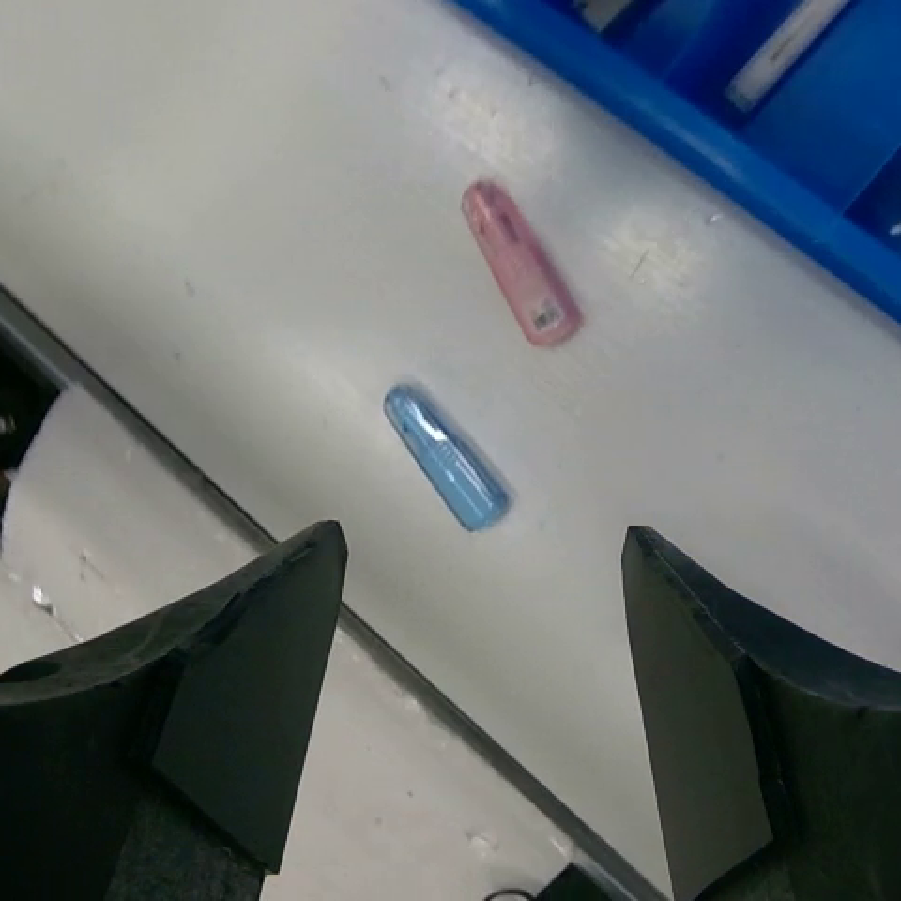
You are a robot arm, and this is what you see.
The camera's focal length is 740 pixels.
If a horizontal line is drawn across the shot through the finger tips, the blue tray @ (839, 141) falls above it.
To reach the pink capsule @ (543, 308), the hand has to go right.
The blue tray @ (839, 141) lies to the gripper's right.
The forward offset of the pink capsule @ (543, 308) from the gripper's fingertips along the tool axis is 191 millimetres.
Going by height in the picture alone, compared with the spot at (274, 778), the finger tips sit higher.
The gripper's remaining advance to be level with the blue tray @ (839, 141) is 214 millimetres.
